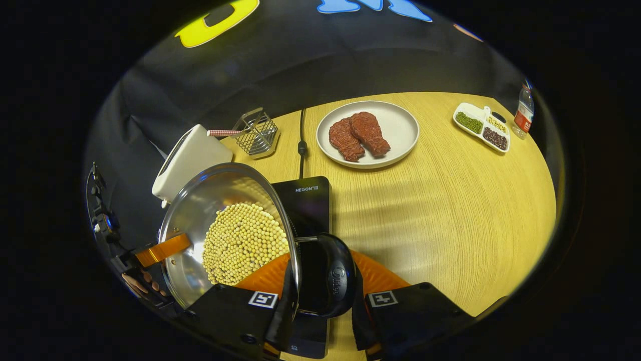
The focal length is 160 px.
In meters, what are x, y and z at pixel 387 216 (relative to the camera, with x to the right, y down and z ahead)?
(0.097, 0.054, 0.221)

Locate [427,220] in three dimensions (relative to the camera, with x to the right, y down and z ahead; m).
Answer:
(0.154, 0.060, 0.194)

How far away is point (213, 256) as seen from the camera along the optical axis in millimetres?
190

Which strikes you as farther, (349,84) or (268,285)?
(349,84)

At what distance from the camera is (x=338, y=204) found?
256 millimetres

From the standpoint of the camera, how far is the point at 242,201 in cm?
22.0

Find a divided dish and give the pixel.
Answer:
(481, 133)

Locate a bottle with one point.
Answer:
(525, 110)

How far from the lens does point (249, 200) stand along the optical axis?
21.6 centimetres

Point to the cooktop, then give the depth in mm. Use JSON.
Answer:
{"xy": [310, 200], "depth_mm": 209}

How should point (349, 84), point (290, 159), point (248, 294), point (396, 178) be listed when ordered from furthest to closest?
1. point (349, 84)
2. point (290, 159)
3. point (396, 178)
4. point (248, 294)

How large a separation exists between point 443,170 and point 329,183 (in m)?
0.202

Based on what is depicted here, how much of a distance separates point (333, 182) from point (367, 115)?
0.188m

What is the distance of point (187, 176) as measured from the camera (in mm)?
256

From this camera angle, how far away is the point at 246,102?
0.429 metres

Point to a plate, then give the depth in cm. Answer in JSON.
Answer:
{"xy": [400, 120], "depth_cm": 29.5}

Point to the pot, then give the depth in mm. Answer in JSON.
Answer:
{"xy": [200, 210], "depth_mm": 215}

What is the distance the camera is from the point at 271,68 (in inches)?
12.86

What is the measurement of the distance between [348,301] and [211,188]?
0.243 m

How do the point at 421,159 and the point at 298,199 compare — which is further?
the point at 421,159

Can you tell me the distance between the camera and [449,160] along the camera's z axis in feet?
0.728

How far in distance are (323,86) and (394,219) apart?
0.433 metres
